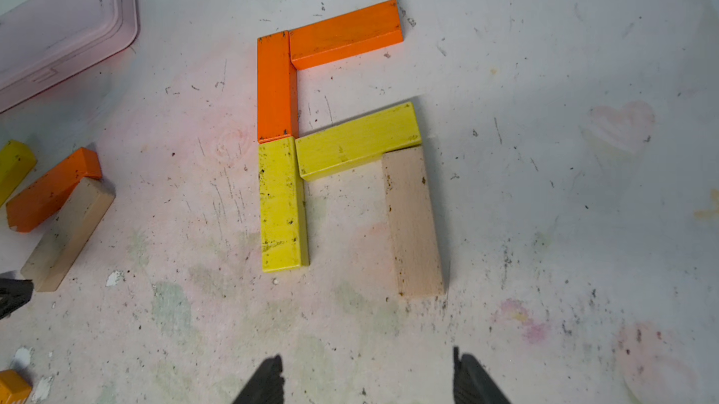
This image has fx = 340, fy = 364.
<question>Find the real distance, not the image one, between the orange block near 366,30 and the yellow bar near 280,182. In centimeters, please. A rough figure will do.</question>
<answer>Approximately 13 cm.</answer>
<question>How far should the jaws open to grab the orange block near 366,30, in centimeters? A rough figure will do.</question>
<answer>Approximately 3 cm.</answer>
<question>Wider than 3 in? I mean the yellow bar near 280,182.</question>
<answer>No.</answer>
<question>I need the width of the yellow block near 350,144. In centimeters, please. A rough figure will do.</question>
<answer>Approximately 3 cm.</answer>
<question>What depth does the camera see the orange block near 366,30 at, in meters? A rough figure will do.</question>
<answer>Approximately 0.26 m.</answer>
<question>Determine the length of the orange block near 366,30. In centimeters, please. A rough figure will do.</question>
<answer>Approximately 9 cm.</answer>
